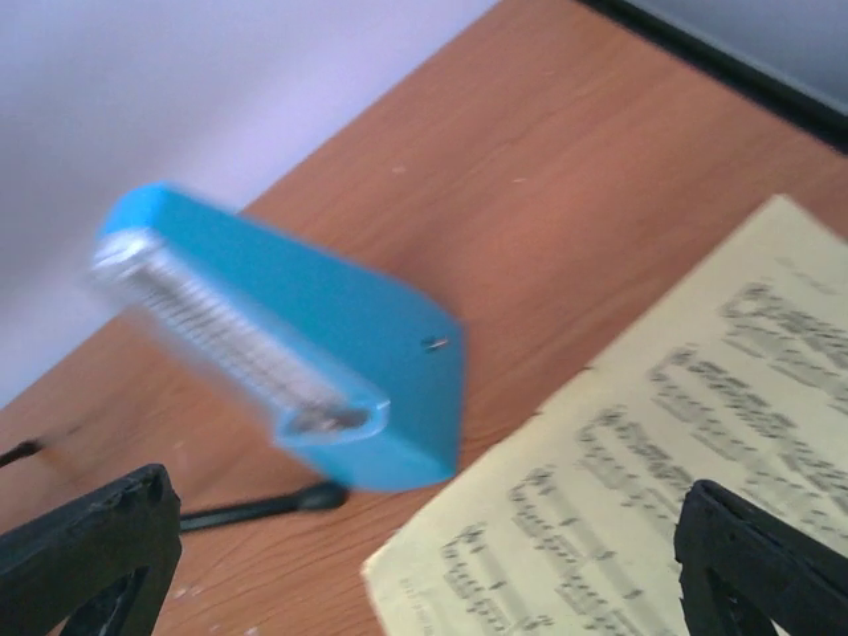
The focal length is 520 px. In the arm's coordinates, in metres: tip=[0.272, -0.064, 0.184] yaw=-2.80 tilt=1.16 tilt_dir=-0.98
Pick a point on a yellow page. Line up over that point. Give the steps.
Yellow page: at (722, 387)
Where the gripper would land: (639, 594)
Gap right in the image ≈ 0.056 m
Gap up in the image ≈ 0.084 m
Image right, in the arm's axes = (cos(yaw), sin(yaw)) = (cos(-2.80), sin(-2.80)) = (-0.942, -0.335)
Image up, in the arm's axes = (-sin(yaw), cos(yaw)) = (0.335, -0.942)
Move = gap right × image right + gap up × image up = 0.056 × (-0.942, -0.335) + 0.084 × (0.335, -0.942) = (-0.025, -0.098) m
New position = tip + move = (0.272, -0.064) + (-0.025, -0.098) = (0.247, -0.162) m
Distance to move = √((-0.025)² + (-0.098)²) = 0.101 m
Lined up before the move (within 0.02 m)? 0.101 ≥ 0.02, so no
